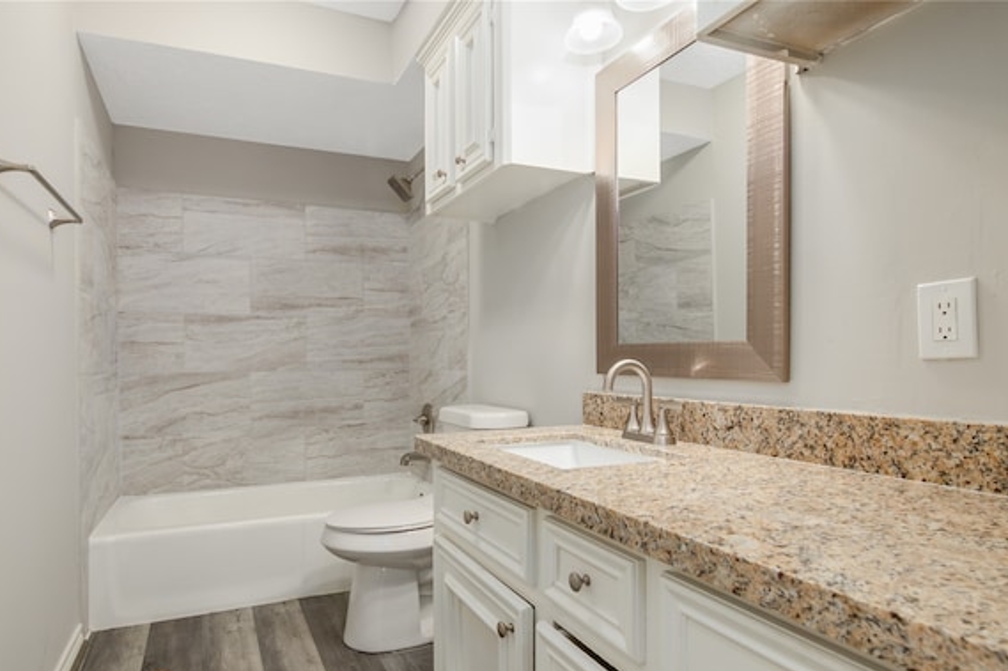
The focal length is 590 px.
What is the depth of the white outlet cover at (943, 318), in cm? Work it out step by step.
Opposite edges: (947, 279), (947, 359)
Physical span ≈ 12.6 cm
Span in the image = 359 - 279 = 80 px
Depth = focal length × physical span / span in the image = 590 × 12.6 / 80 = 92.9 cm
